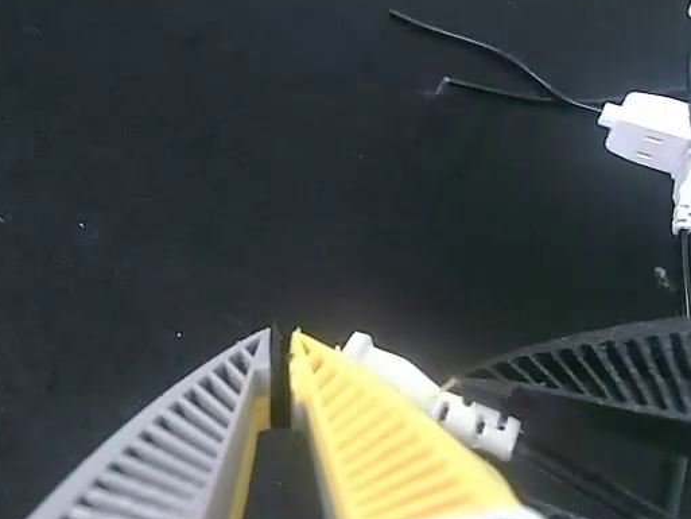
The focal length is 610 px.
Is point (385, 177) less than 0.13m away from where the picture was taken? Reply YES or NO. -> NO
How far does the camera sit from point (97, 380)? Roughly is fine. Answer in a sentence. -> Point (97, 380) sits 0.26m from the camera.
